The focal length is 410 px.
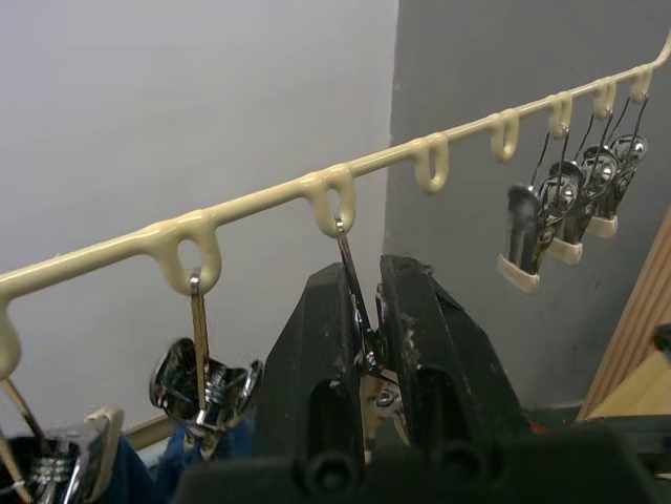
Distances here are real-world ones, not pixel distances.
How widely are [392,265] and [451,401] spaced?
3.9 centimetres

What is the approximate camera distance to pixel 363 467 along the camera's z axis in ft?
0.173

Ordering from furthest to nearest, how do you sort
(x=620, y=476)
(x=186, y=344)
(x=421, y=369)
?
1. (x=186, y=344)
2. (x=421, y=369)
3. (x=620, y=476)

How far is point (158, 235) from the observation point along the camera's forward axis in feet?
0.327

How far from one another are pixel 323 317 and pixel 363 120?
85.4cm

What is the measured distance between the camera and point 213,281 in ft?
0.361

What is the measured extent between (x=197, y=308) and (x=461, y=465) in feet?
0.282

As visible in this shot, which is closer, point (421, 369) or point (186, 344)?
point (421, 369)

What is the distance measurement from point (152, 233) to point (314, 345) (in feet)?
0.172

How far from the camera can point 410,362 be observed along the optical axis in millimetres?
67

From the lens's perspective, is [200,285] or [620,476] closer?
[620,476]

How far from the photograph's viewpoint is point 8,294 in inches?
3.72

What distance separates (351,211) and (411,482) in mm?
88

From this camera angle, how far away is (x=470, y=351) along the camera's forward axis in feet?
0.234

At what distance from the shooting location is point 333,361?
70 mm

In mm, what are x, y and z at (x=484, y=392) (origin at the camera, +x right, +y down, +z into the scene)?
(23, 22, 64)

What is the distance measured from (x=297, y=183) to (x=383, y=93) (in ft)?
2.710

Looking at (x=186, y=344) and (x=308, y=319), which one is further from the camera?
(x=186, y=344)

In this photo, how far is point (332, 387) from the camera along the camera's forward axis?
66 millimetres

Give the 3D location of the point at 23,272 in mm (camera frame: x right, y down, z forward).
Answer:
(-72, 5, 93)

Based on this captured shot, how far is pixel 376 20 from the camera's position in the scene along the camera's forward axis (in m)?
0.799

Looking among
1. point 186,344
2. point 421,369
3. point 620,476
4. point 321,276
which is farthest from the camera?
point 186,344

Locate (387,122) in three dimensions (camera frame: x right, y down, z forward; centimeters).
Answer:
(10.5, -27.6, 91.2)
